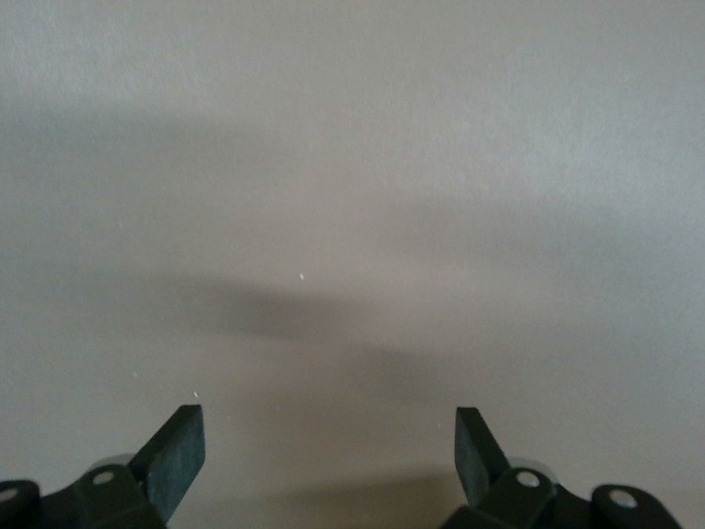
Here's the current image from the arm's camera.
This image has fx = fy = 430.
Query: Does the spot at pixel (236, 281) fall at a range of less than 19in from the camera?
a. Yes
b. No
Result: a
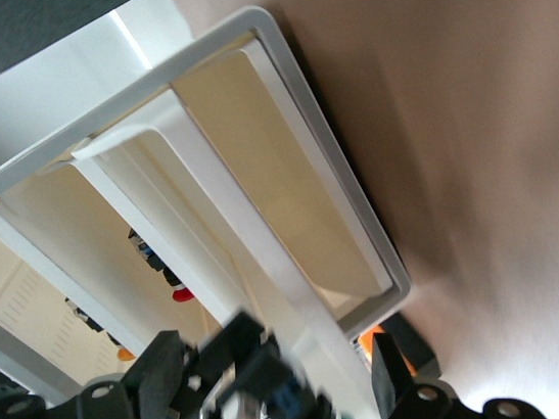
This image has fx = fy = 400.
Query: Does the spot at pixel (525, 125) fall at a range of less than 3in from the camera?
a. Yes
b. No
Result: b
